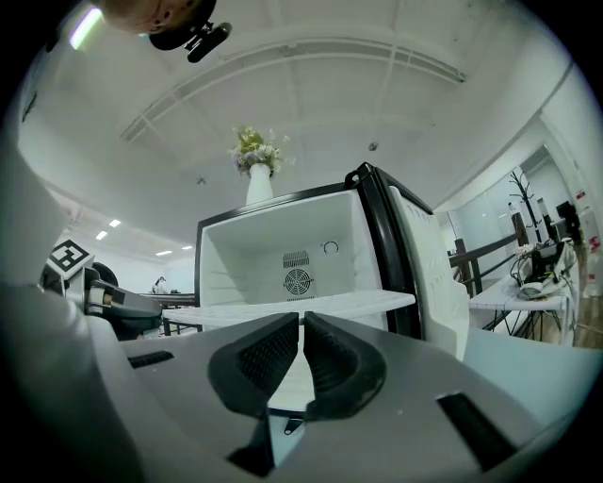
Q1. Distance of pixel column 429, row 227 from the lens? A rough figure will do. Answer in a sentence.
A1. Pixel column 429, row 227 appears at a camera distance of 0.3 metres.

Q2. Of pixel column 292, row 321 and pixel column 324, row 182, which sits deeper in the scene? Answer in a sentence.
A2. Between pixel column 292, row 321 and pixel column 324, row 182, the one lying at greater depth is pixel column 324, row 182.

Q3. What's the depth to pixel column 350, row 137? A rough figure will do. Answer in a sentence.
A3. The distance from the camera to pixel column 350, row 137 comes out to 2.1 metres.

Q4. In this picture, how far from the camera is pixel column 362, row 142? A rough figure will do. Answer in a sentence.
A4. The distance from the camera to pixel column 362, row 142 is 2.1 metres.

